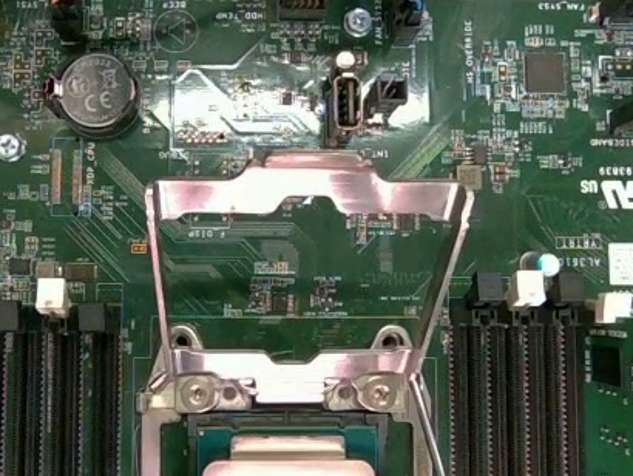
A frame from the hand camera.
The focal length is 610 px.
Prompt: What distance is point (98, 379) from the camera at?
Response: 5.9 in

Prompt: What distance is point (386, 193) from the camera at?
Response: 4.6 in

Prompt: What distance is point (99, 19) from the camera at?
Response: 6.4 in

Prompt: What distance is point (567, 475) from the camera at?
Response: 6.4 in

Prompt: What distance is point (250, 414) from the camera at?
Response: 6.0 in

